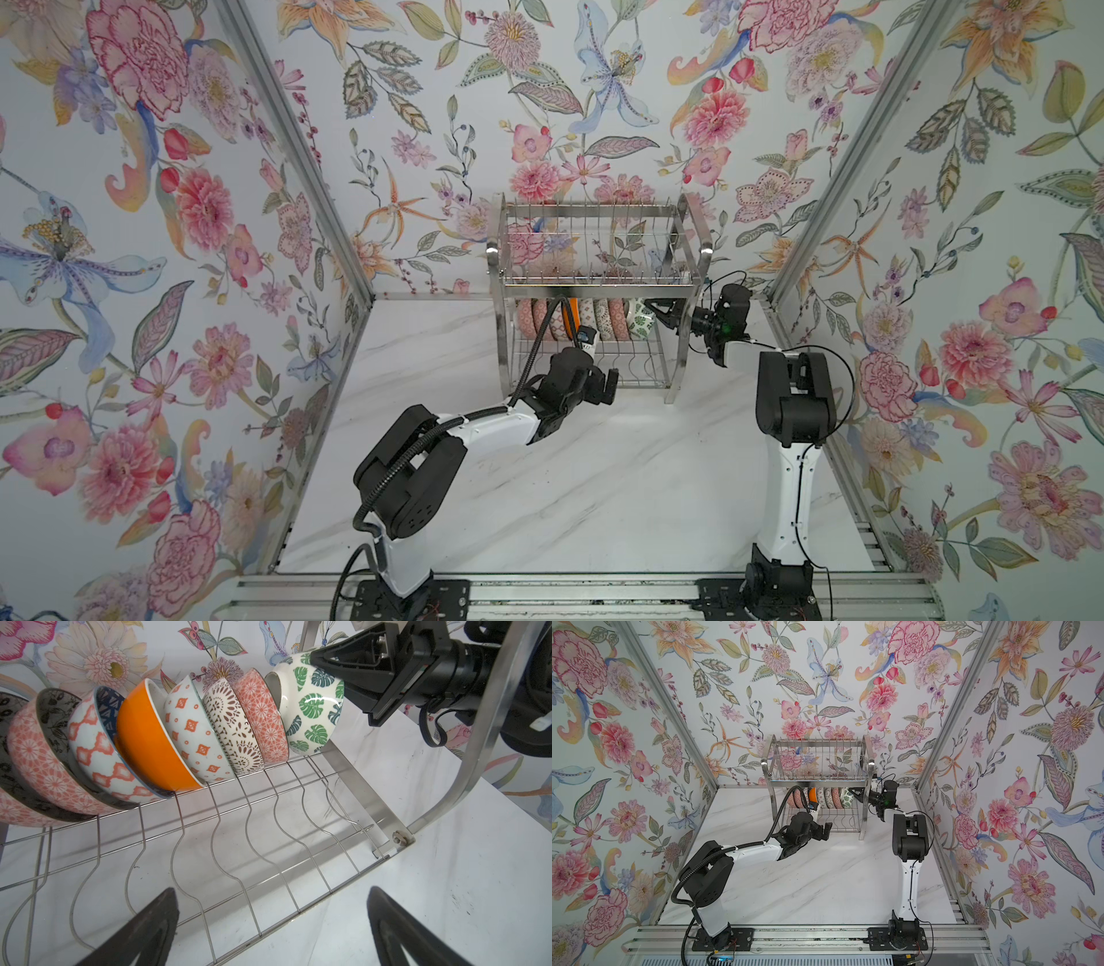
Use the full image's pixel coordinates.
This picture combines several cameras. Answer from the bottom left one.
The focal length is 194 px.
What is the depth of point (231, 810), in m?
0.266
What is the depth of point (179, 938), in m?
0.186
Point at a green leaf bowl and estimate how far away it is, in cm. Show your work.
Position in the image: (310, 711)
Endpoints: (279, 713), (344, 689)
Size in pixels = √((344 − 279)² + (713 − 689)²) = 69 px
True size ≈ 6.7 cm
Depth = focal length × true size ÷ size in pixels = 194 × 6.7 ÷ 69 = 18.8 cm
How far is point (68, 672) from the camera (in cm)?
28.8
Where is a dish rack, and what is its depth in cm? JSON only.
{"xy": [363, 797], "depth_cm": 24.3}
